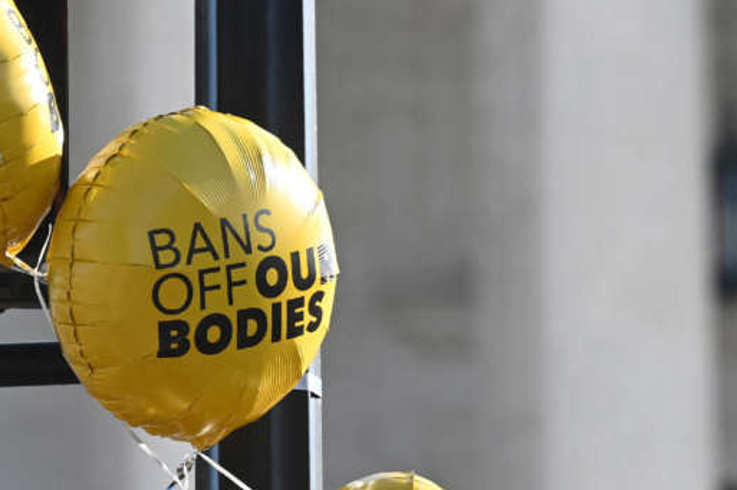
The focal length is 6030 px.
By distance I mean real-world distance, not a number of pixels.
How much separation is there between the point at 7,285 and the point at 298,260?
0.62 meters

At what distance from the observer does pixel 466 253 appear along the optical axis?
5649 centimetres

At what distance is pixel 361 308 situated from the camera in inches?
2207

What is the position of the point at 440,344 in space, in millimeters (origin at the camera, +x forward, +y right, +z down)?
(56167, 669, 923)

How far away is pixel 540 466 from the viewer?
46.1 metres

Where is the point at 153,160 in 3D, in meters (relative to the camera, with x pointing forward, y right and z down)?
(11.80, -0.42, -0.17)

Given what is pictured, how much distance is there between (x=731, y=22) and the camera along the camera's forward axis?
5791 centimetres

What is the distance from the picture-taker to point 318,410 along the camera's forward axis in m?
12.7

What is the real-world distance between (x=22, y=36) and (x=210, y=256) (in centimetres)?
57

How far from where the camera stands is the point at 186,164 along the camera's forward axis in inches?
462

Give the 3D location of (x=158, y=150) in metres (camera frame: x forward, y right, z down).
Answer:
(11.80, -0.41, -0.19)

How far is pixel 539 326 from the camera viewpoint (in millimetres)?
47167

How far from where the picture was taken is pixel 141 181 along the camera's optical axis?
1171 centimetres

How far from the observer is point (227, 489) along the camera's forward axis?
12.3 metres

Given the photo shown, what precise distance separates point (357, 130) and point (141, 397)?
44668 mm

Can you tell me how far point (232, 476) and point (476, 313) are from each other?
40120 mm

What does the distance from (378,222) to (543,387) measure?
34.0 feet
